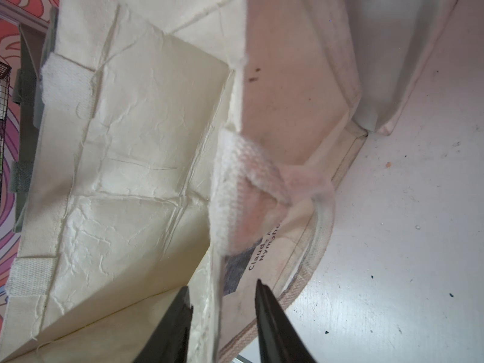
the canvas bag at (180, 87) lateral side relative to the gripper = left
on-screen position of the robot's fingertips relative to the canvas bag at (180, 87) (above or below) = below
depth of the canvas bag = 7.9 inches
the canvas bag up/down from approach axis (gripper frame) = 3.0 inches up
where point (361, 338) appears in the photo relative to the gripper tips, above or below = below
